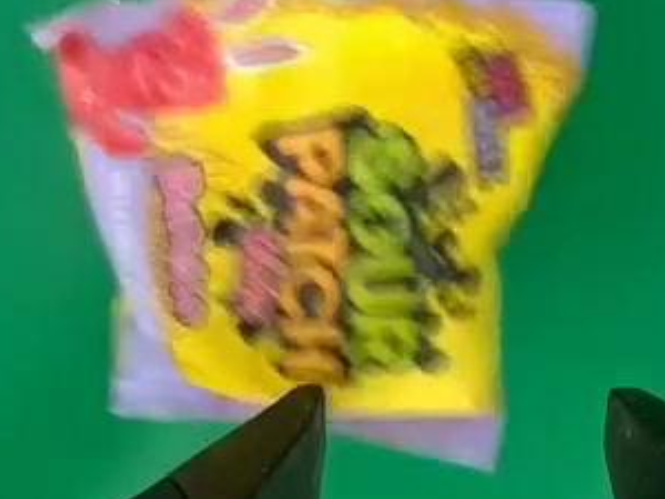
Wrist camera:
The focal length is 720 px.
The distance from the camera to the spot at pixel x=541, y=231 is 127 millimetres.
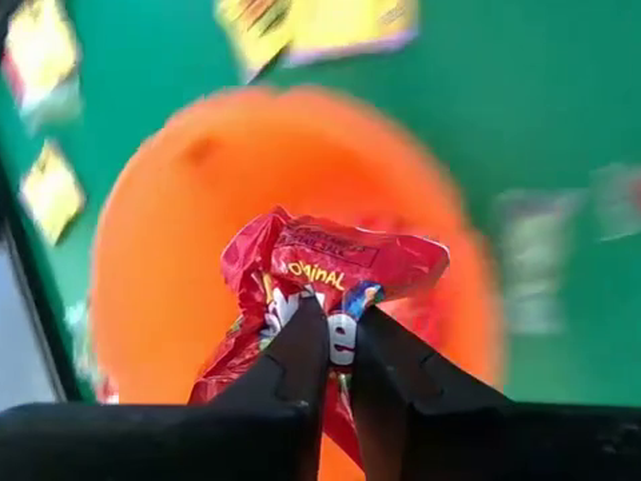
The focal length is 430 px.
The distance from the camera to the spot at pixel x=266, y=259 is 112 millimetres.
